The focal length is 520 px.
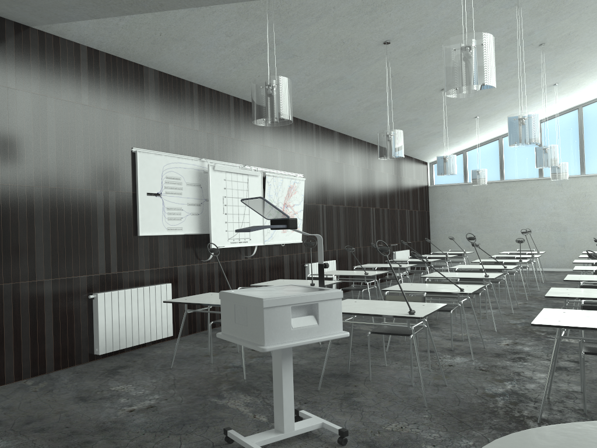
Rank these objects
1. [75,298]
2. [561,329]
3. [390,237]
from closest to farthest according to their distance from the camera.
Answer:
[561,329] → [75,298] → [390,237]

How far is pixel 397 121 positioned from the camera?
10.9 meters

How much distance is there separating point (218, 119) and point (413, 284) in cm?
351

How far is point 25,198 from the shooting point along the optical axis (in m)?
4.72

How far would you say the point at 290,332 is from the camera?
286 centimetres

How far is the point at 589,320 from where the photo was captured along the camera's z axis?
3.34m

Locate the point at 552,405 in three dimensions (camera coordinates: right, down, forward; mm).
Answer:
(1814, 1290, 3685)

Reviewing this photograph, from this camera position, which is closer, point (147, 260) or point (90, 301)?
point (90, 301)

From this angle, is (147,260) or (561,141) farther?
(561,141)

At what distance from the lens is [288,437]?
3249 mm

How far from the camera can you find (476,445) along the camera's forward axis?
10.0 ft

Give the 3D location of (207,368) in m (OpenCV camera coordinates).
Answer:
(-0.87, 1.37, 4.92)

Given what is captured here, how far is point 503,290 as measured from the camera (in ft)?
33.3

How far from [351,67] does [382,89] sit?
1372mm

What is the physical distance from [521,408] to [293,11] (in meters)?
4.61

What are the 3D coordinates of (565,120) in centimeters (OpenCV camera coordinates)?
(727, -282, 1409)

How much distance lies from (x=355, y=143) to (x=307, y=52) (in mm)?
4494

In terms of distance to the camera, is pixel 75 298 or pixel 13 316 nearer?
pixel 13 316

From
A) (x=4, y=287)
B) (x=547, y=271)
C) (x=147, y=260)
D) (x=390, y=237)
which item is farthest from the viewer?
(x=547, y=271)

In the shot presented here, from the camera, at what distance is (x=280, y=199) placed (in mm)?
8196

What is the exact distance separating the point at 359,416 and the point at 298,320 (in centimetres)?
110

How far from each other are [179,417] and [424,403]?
177cm

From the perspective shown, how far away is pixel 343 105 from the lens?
9.11 meters
